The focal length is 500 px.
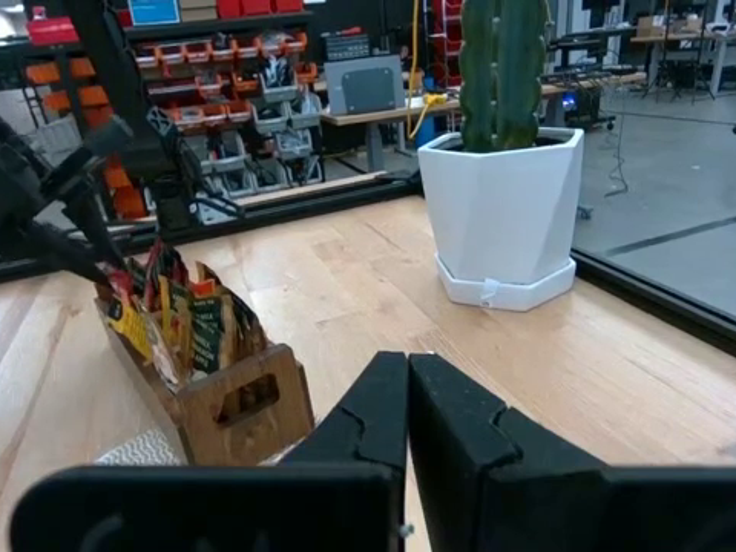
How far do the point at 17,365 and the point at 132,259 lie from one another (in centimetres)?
15.5

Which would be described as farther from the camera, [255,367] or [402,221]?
[402,221]

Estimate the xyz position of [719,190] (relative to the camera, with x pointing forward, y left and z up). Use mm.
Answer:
(3257, -2286, 553)

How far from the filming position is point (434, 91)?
2.545 meters

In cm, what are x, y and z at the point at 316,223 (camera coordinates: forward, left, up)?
(72.3, 7.5, 7.7)

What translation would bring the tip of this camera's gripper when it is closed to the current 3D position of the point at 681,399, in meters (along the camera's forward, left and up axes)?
(0.219, -0.198, -0.062)

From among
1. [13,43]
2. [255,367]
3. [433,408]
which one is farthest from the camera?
[13,43]

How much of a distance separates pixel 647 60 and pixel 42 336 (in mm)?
5423

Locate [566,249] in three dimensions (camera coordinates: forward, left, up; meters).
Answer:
(0.451, -0.179, 0.024)

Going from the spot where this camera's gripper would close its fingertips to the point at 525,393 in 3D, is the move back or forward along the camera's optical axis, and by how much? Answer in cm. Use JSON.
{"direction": "forward", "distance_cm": 23.8}

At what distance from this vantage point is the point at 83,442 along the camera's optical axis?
1.108 feet

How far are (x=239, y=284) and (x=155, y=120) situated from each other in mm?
239

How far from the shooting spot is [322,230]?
27.28 inches

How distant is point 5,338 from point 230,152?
1.886m

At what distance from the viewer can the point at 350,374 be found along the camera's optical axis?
1.255 feet

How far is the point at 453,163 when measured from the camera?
41.3 centimetres

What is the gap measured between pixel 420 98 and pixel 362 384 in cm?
244.9

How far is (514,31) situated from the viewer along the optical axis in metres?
0.382

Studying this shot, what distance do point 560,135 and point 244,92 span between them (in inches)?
78.17

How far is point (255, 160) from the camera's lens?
225.0 cm

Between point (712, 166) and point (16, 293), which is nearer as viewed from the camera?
point (16, 293)

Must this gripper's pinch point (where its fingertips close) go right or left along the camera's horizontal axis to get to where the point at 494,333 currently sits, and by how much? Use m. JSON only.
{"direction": "right", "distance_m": 0.098}

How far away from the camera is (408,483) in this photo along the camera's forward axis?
0.931ft

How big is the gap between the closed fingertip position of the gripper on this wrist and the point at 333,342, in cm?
32.4

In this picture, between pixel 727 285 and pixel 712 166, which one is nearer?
pixel 727 285

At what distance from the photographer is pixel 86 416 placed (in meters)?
0.364

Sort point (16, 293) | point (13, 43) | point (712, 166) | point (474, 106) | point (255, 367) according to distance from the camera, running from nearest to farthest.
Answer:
point (255, 367), point (474, 106), point (16, 293), point (13, 43), point (712, 166)
